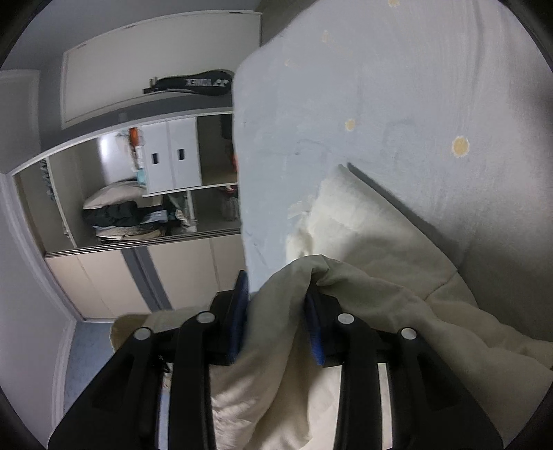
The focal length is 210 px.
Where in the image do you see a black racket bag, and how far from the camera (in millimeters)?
(193, 82), 1312 millimeters

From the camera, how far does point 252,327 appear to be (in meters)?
0.087

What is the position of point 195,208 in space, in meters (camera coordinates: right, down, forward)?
(-0.597, -0.140, 1.511)

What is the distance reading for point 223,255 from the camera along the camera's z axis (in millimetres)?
1595

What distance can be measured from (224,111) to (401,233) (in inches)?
49.21

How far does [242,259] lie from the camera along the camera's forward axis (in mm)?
1658

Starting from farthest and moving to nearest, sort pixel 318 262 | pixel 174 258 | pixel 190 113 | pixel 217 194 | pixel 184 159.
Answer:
pixel 217 194 > pixel 174 258 > pixel 184 159 > pixel 190 113 > pixel 318 262

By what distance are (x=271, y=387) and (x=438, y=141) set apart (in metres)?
0.157

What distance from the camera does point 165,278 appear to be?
5.073 ft

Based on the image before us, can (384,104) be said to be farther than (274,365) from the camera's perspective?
Yes

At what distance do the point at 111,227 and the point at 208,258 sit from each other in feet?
2.834

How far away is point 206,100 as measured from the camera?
129.8 centimetres

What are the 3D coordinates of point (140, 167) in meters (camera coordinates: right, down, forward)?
(-0.989, -0.438, 1.294)

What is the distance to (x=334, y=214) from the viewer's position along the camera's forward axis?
17.0cm

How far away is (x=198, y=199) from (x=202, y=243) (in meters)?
0.333

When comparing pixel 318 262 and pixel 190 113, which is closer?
pixel 318 262

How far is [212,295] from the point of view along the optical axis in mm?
1762

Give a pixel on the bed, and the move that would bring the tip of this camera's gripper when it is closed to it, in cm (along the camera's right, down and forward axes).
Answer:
[397, 86], offset (8.1, -13.2, -2.7)

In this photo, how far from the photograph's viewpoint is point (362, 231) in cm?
14.4
